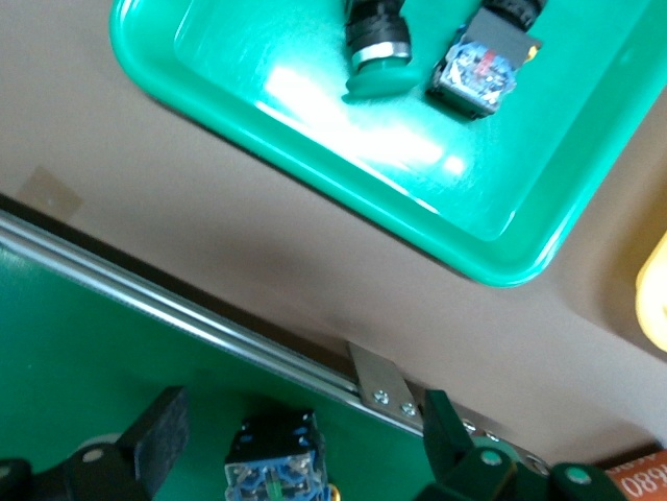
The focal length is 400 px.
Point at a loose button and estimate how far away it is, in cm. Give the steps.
Position in the image: (273, 464)
Edge pixels: (227, 455), (324, 455)
Apparent size = 324 − 227 = 97 px
Real size ≈ 3.8 cm
Depth = focal length × real size / apparent size = 400 × 3.8 / 97 = 15.7 cm
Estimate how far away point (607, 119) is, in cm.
21.6
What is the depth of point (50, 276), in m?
0.16
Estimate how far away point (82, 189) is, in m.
0.22
